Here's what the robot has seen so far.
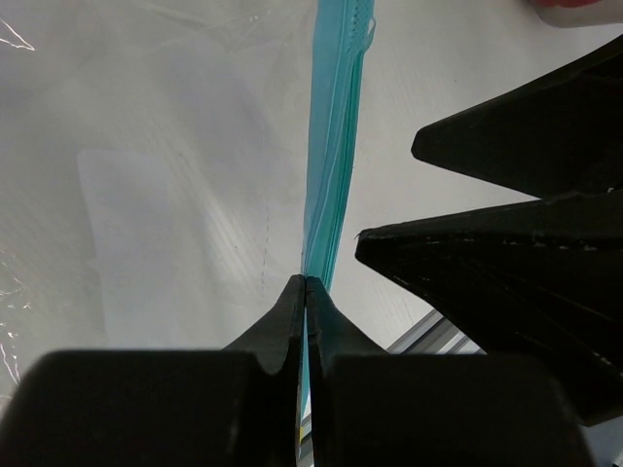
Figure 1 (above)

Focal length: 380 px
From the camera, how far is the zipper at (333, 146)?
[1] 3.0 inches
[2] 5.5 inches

2

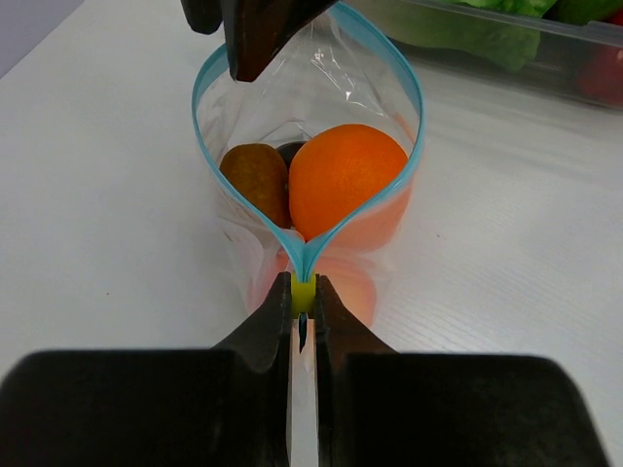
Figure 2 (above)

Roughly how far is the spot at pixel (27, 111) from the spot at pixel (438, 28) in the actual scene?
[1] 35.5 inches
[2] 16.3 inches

2

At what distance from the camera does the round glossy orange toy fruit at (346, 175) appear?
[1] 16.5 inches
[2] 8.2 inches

2

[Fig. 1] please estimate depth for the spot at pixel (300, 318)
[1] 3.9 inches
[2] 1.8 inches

1

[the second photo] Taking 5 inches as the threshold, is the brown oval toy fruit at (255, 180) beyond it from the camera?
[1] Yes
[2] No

1

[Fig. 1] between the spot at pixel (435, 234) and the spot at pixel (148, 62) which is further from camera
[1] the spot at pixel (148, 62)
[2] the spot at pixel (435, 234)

1

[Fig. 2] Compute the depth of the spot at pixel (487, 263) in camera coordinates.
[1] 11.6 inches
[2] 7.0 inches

1

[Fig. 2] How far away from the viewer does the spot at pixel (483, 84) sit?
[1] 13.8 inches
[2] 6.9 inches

1

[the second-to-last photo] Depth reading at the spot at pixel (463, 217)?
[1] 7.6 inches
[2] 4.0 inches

2

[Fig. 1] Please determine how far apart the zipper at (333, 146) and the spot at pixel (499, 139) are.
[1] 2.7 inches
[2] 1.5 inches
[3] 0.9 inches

1

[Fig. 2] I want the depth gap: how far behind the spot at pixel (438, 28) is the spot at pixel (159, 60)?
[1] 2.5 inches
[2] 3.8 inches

2

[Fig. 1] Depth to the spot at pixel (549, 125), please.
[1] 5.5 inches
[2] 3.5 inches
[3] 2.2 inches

1

